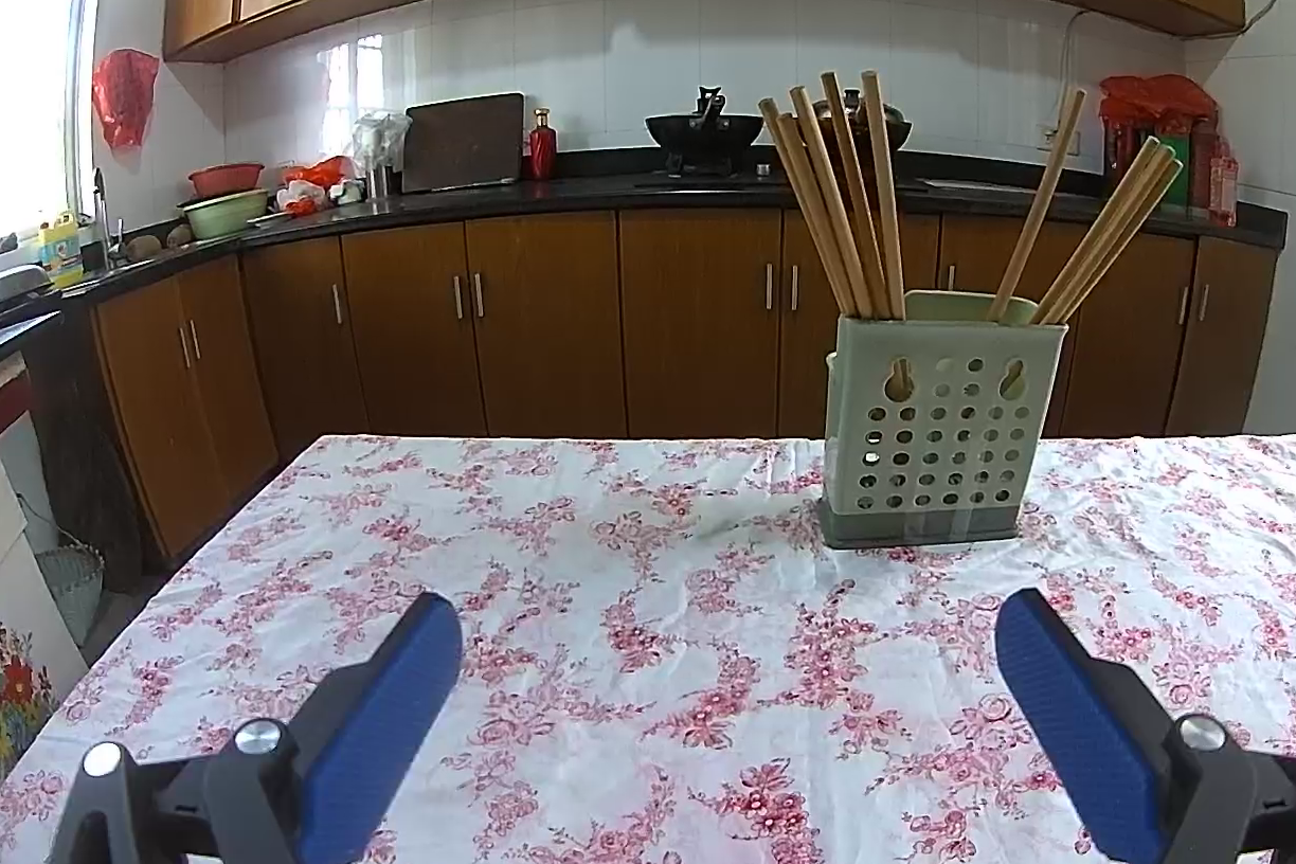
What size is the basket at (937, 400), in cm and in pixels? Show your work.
Actual size ≈ 15.0 cm
Opposite edges: (934, 543), (951, 293)
Apparent size = √((951 - 934)² + (543 - 293)²) = 251 px
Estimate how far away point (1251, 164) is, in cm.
142.5
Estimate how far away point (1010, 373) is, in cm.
33.1
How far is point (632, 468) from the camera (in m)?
0.459
